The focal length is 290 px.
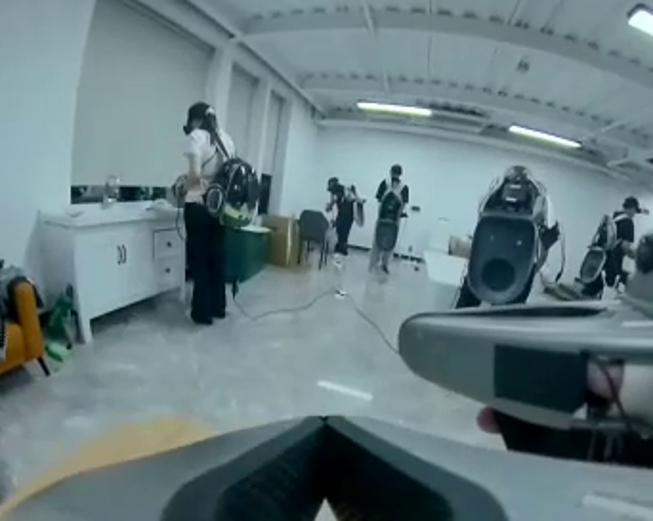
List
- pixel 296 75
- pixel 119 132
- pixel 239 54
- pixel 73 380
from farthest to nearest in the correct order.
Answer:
pixel 296 75, pixel 239 54, pixel 119 132, pixel 73 380

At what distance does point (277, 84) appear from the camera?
3.851 meters

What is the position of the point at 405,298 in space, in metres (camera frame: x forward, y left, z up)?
(3.236, -0.911, -0.437)

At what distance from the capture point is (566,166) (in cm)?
395.2

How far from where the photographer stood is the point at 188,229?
183.0 cm

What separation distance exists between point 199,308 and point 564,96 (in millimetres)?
4668

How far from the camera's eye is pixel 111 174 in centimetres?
198.9

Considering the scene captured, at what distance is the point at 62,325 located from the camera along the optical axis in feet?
4.602

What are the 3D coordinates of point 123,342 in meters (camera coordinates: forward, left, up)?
(1.567, 1.297, -0.520)

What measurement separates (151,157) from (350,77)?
302.4 centimetres

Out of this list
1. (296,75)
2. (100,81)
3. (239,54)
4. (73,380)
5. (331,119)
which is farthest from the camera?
(331,119)

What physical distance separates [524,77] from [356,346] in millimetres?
3577

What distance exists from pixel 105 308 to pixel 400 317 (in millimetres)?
2408

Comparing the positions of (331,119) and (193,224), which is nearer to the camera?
(193,224)

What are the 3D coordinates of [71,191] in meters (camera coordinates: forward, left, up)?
(1.689, 1.882, 0.526)

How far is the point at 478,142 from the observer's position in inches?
167.09

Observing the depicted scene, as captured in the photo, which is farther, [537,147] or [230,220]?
[537,147]

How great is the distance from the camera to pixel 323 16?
2.356 metres

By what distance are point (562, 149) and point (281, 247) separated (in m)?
4.793

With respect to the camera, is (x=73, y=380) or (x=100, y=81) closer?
(x=73, y=380)

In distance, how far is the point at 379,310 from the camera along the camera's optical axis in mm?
2768

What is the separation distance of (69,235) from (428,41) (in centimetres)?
357.0

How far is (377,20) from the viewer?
224.8cm
